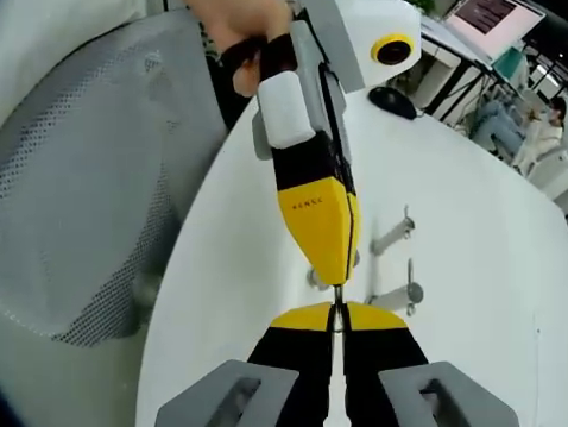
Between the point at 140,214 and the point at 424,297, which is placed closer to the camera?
the point at 140,214

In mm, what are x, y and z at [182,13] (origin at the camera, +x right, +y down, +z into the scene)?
(-111, -186, 172)

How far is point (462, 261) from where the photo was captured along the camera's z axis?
0.286m

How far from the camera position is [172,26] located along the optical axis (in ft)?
0.557

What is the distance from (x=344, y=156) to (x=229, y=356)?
178 mm

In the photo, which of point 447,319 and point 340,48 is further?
point 447,319

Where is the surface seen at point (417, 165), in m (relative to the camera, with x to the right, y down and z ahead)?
(0.216, -0.076, 0.363)

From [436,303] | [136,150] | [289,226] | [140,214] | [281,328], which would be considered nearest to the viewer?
[281,328]

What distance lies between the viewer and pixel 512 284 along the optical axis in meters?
0.287

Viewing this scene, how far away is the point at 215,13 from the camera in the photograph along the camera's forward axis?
13.0cm

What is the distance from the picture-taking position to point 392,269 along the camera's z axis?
10.12 inches

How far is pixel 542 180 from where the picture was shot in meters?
1.778

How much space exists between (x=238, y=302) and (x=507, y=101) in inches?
97.81

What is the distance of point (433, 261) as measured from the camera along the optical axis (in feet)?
0.902

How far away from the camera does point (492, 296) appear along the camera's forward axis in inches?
10.45

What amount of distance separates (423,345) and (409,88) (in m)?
2.546

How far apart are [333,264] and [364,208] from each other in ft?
0.660

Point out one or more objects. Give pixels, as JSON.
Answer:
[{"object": "mesh chair", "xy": [57, 212]}, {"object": "thin cotter pin", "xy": [340, 296]}]
